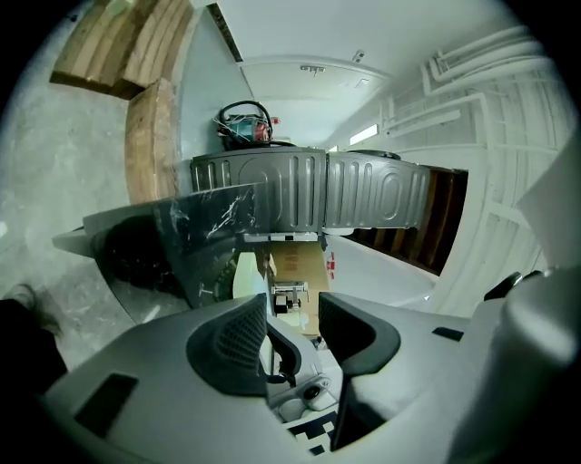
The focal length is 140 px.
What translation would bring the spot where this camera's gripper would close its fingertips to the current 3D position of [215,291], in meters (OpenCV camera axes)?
(-0.088, 0.012, 0.017)

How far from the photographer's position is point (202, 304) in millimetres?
102

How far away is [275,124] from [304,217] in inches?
149.02

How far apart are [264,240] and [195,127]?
104.8 cm

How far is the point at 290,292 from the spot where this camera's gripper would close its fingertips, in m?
0.649

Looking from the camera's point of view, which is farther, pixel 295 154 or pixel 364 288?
pixel 364 288

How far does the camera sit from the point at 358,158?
753mm

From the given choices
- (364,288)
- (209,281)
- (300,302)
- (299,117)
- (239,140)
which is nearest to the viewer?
(209,281)

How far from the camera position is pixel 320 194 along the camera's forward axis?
0.834 meters

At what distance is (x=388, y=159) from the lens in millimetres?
747

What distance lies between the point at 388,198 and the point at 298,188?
2.134 ft

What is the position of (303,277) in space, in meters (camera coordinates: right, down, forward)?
(0.076, 0.299, 0.820)

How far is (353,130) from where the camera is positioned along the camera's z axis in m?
3.006

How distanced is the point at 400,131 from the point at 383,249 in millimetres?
1966

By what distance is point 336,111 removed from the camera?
2.547 m

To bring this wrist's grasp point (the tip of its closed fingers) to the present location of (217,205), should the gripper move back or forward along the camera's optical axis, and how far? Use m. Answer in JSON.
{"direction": "forward", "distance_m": 0.031}

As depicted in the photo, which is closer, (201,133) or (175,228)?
(175,228)

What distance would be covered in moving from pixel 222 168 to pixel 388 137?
2779 millimetres

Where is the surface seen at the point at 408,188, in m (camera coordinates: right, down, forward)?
(0.860, -0.309, 0.810)

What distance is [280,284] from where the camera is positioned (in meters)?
0.701

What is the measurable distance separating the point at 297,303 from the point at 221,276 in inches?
26.93

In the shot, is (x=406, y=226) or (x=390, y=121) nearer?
(x=406, y=226)

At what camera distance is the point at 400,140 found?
1.661 m

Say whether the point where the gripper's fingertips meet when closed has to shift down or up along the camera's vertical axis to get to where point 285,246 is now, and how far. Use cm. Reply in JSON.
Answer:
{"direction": "down", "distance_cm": 9.8}

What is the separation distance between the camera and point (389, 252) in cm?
183.6

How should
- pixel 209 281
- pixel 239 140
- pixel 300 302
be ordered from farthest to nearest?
pixel 239 140, pixel 300 302, pixel 209 281

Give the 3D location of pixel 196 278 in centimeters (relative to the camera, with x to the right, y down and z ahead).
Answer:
(-8.0, 4.1, 9.9)
